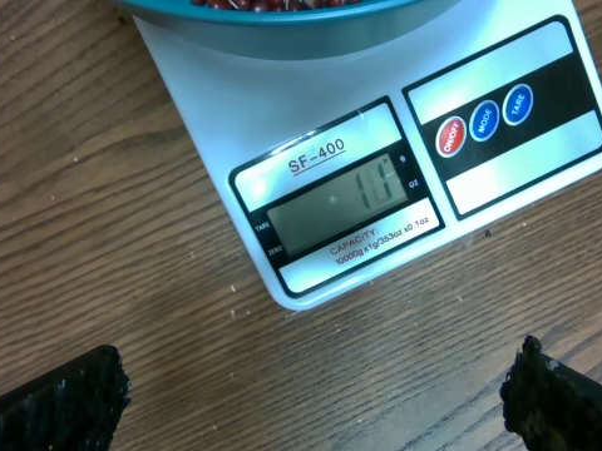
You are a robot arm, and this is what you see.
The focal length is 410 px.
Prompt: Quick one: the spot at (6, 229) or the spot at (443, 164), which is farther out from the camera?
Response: spot at (6, 229)

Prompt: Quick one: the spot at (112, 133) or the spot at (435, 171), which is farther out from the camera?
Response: spot at (112, 133)

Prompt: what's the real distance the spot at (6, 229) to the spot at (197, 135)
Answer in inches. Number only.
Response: 3.9

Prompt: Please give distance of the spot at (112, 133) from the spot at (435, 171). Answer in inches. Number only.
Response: 5.4

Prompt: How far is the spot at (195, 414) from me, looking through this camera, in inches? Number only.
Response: 7.1

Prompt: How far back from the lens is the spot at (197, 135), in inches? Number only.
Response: 6.2

